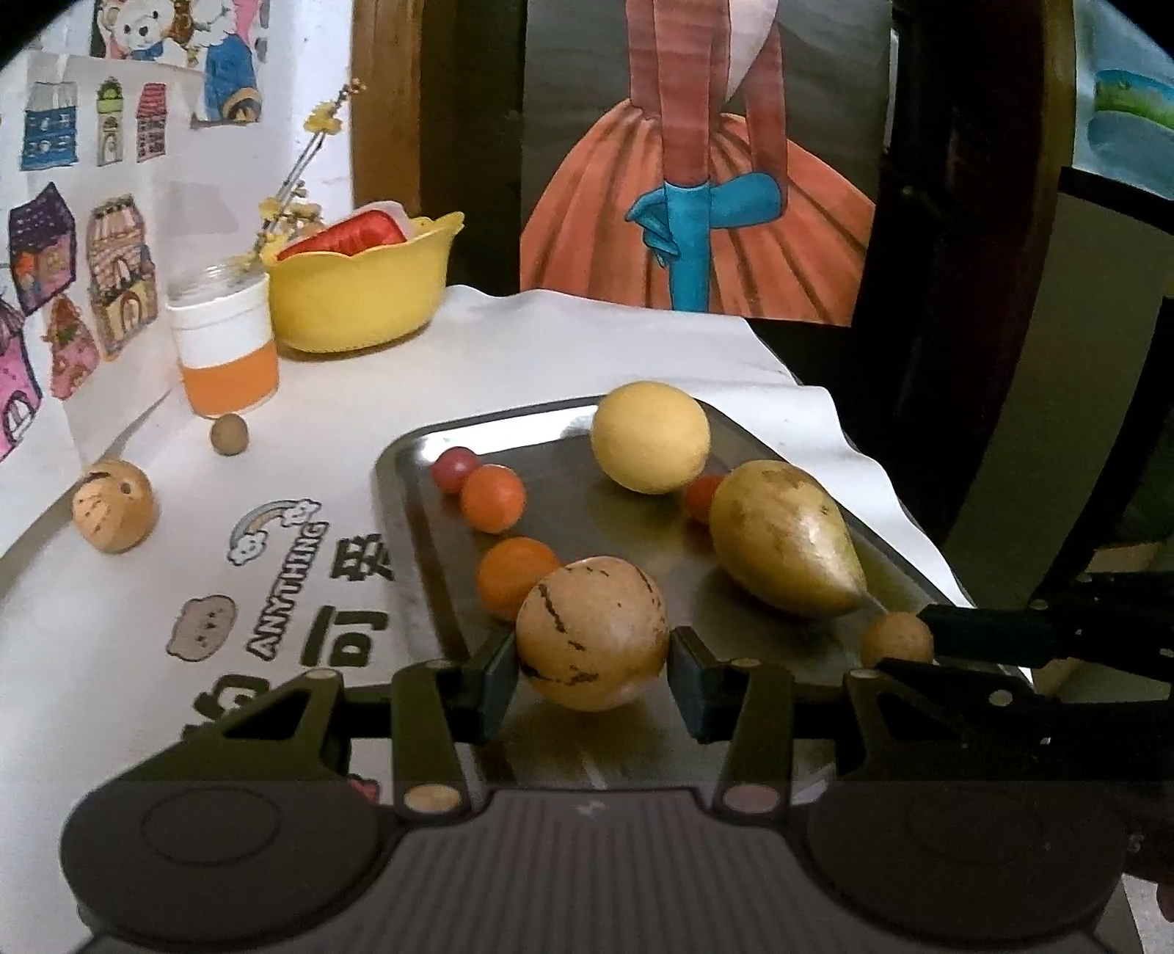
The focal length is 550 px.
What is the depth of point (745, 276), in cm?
81.4
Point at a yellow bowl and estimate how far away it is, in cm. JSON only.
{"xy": [328, 299], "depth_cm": 36.5}
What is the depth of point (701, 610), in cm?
21.4
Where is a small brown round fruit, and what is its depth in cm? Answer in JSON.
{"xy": [899, 634], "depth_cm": 15.3}
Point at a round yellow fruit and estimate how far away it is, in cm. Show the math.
Position in the image: (650, 432)
Endpoints: (592, 426), (708, 449)
Span in pixels = sqrt((708 - 592)^2 + (449 - 426)^2) = 118 px
Actual span ≈ 5.7 cm
Distance = focal length * actual span / span in pixels = 550 * 5.7 / 118 = 26.6 cm
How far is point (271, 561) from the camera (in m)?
0.22
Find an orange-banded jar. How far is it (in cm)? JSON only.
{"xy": [218, 310], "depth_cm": 28.9}
